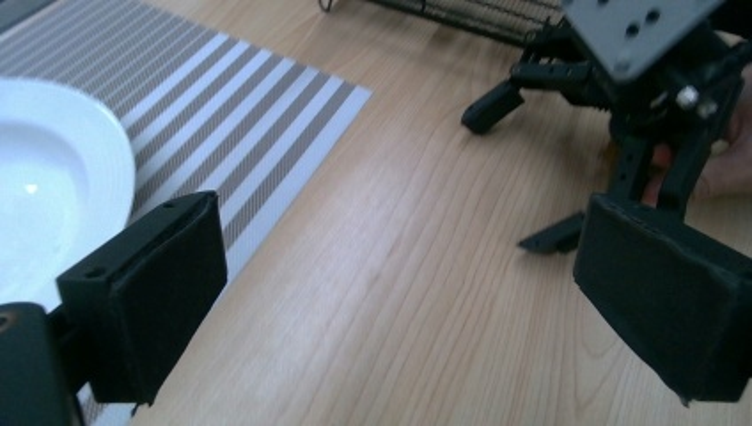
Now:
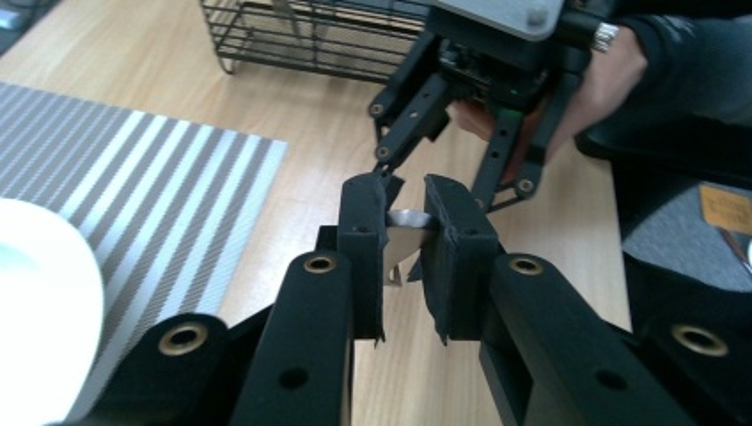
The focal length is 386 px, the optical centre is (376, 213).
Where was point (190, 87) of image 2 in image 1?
[282, 18]
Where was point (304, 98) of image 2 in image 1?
[401, 48]
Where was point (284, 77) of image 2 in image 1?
[384, 23]
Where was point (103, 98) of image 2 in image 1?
[194, 15]
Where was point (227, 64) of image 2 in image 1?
[326, 1]
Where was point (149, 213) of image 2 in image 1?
[208, 137]
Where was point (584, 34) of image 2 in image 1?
moved
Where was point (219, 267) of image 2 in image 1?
[265, 209]
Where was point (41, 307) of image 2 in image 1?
[77, 207]
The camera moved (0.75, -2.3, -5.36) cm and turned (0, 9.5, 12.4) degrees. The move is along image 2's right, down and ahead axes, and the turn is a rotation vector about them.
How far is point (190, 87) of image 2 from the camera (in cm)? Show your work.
Same point in image 1: (282, 18)
Lens distortion: small
Corrected for the turn = (282, 18) rotated by (0, -9.5, -12.4) degrees = (168, 39)
Shift in y = 39 - 87 = -48 px
Pixels from centre = 39 - 213 = -174 px
Depth = (focal length * move down - pixels from centre * move ahead) / shift = (386 * (-2.3) - (-174) * (-5.36)) / (-48) = (-887.8 - 932.64) / (-48) = -1820.44 / (-48) = 37.9 cm
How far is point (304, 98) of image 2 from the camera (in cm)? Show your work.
Same point in image 1: (401, 48)
Lens distortion: small
Corrected for the turn = (401, 48) rotated by (0, -9.5, -12.4) degrees = (301, 52)
Shift in y = 52 - 98 = -46 px
Pixels from centre = 52 - 213 = -161 px
Depth = (focal length * move down - pixels from centre * move ahead) / shift = (386 * (-2.3) - (-161) * (-5.36)) / (-46) = (-887.8 - 862.96) / (-46) = -1750.76 / (-46) = 38.1 cm
